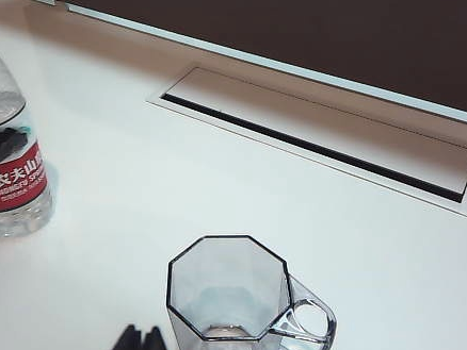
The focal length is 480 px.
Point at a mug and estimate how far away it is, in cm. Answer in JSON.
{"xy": [240, 301], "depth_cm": 36.0}
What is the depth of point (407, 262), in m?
0.439
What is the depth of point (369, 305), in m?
0.406
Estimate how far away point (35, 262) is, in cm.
44.8
